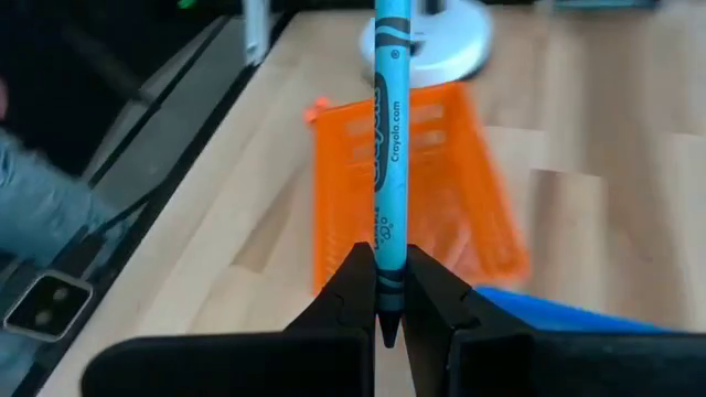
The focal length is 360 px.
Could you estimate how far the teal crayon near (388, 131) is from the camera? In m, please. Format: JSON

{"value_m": 0.084}

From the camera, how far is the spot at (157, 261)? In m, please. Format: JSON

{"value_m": 0.303}

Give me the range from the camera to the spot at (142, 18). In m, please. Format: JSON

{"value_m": 1.848}

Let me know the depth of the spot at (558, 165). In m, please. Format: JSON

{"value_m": 0.268}

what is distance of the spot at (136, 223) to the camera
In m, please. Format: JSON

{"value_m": 0.323}

